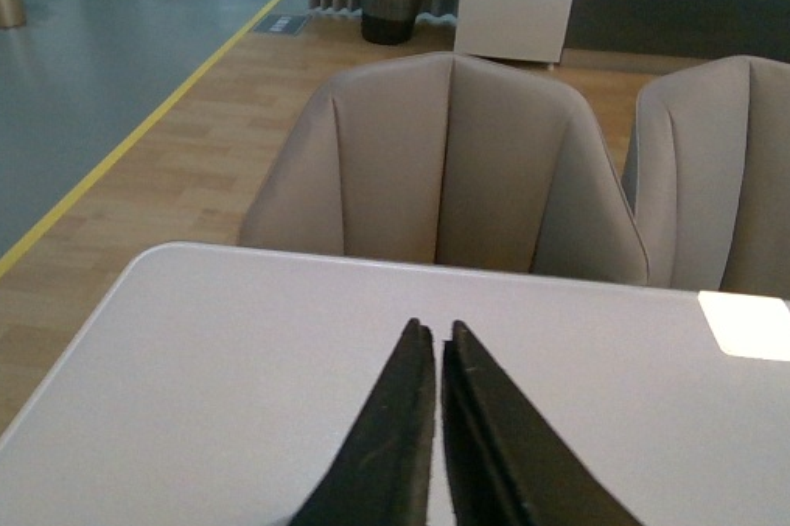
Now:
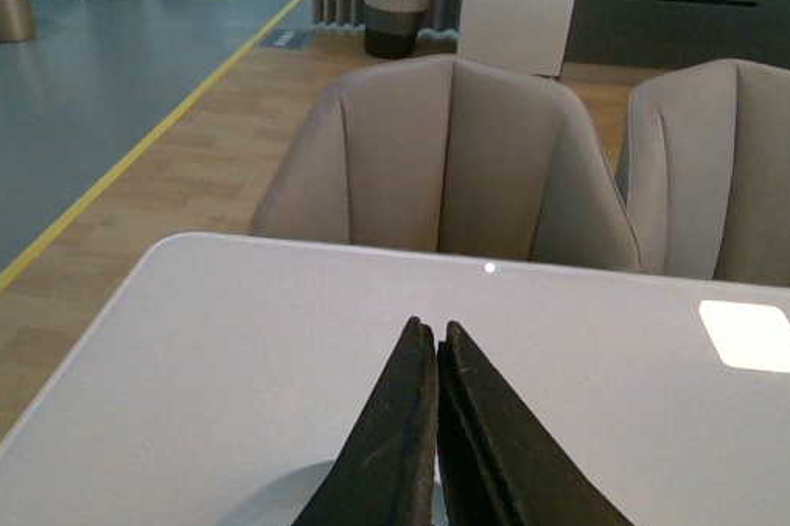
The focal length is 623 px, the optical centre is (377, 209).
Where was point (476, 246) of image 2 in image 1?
[476, 254]
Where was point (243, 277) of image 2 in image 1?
[231, 290]
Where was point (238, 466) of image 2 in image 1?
[223, 504]
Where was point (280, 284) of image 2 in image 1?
[270, 296]
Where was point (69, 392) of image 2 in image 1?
[45, 421]
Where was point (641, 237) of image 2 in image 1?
[649, 244]
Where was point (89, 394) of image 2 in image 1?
[66, 423]
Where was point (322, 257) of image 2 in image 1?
[315, 266]
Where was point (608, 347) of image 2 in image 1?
[615, 366]
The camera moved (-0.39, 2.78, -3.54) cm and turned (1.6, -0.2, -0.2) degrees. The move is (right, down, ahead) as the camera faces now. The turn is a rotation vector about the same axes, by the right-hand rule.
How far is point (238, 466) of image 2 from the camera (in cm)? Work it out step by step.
Same point in image 1: (223, 504)
Lens distortion: small
Corrected for the turn = (223, 504) rotated by (-1.6, 0.2, 0.2) degrees = (222, 525)
Disparity in y = 525 - 466 = 59 px
Pixels from centre = 525 - 209 = 316 px
Depth = (focal length * move down - pixels from centre * move ahead) / disparity = (623 * 2.78 - 316 * (-3.54)) / 59 = (1731.94 - (-1118.64)) / 59 = 2850.58 / 59 = 48.3 cm
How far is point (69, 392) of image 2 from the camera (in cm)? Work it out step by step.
Same point in image 1: (45, 421)
Lens distortion: small
Corrected for the turn = (45, 421) rotated by (-1.6, 0.2, 0.2) degrees = (44, 439)
Disparity in y = 439 - 392 = 47 px
Pixels from centre = 439 - 209 = 230 px
Depth = (focal length * move down - pixels from centre * move ahead) / disparity = (623 * 2.78 - 230 * (-3.54)) / 47 = (1731.94 - (-814.2)) / 47 = 2546.14 / 47 = 54.2 cm
